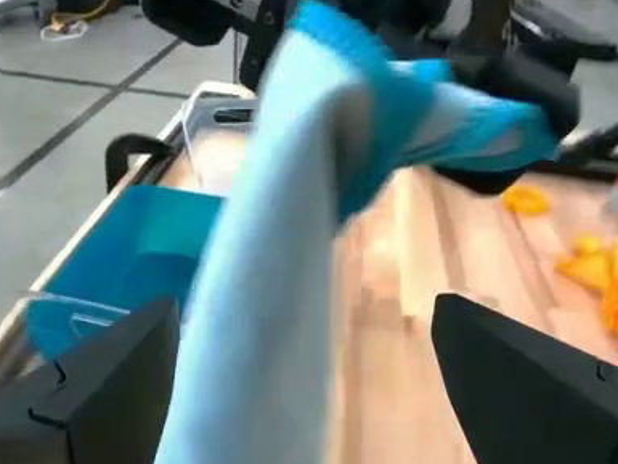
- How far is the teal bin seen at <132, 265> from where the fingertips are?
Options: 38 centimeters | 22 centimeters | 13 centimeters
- 38 centimeters
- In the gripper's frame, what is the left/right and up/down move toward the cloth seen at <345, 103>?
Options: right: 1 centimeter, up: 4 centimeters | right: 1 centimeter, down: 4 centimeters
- right: 1 centimeter, up: 4 centimeters
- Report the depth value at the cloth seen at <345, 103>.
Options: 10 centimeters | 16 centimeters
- 10 centimeters
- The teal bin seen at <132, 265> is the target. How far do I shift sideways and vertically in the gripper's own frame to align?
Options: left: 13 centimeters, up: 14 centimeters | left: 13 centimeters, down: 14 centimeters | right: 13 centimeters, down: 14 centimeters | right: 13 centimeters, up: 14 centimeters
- left: 13 centimeters, down: 14 centimeters
